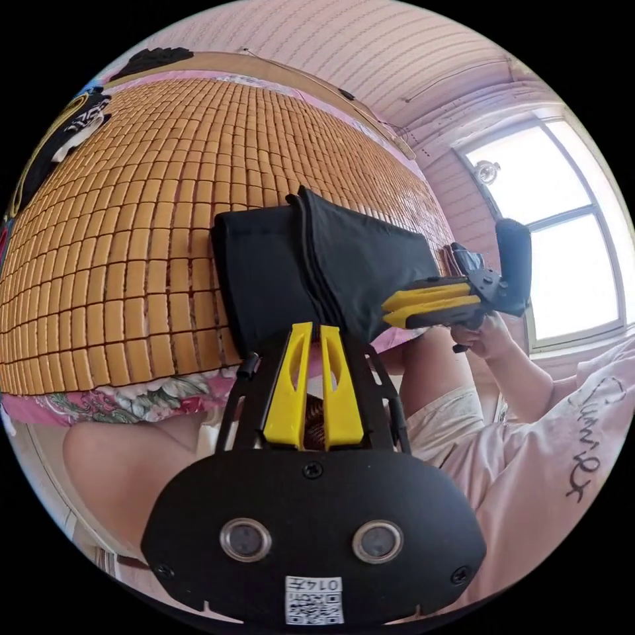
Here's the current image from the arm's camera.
The scene depth at the surface at column 346, row 397 is 7.6 cm.
The z-distance from the camera to the surface at column 266, row 210 is 20.4 cm.
Seen from the camera, the surface at column 290, row 165 lies further off than the surface at column 213, row 290 by about 10.3 cm.
As the crow flies, the surface at column 213, row 290 to the surface at column 473, row 262 is 100.2 cm.
